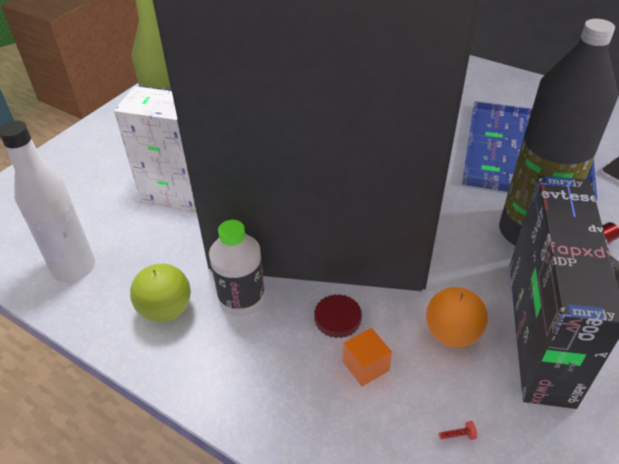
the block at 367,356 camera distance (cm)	67.9
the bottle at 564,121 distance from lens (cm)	69.4
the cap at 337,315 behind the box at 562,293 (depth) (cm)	17.0
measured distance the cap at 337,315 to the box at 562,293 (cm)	27.4
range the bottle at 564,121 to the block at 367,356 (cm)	35.2
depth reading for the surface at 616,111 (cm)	107.5
